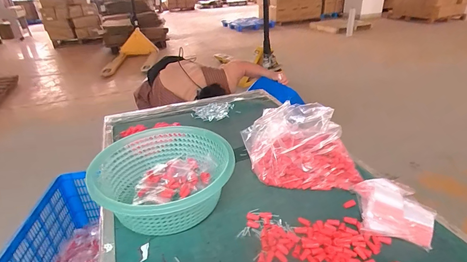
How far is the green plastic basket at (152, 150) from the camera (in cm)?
58.0
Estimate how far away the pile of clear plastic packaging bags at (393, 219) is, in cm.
55.1
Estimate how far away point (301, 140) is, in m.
0.64
